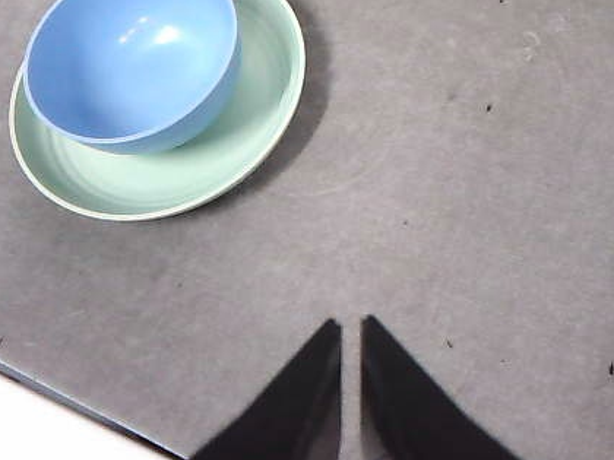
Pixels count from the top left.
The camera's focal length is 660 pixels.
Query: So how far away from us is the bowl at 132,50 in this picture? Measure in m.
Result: 0.45 meters
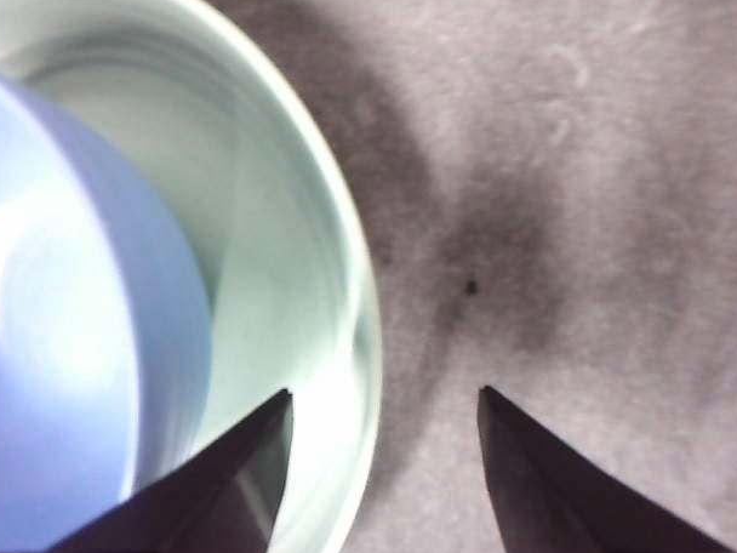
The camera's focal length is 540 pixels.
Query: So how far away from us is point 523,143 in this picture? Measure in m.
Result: 0.13 meters
